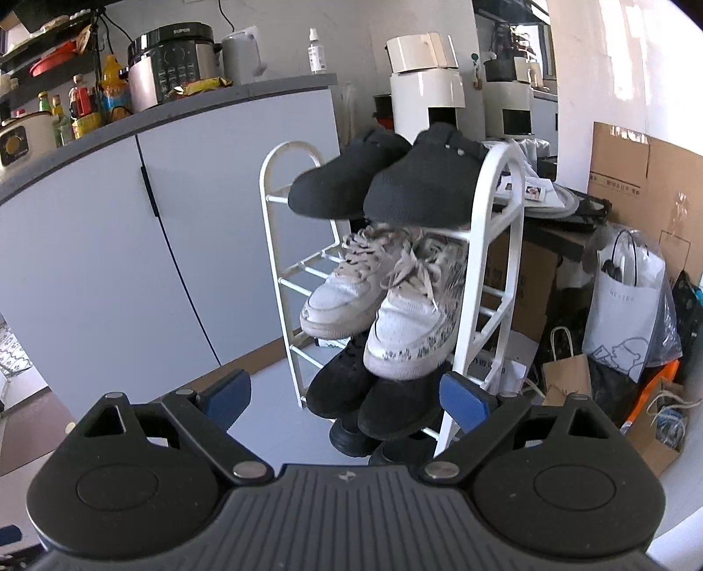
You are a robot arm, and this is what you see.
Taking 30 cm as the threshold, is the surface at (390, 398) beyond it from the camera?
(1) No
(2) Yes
2
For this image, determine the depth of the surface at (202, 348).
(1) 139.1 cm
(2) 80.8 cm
2
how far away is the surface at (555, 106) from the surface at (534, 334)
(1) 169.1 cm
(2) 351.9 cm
1
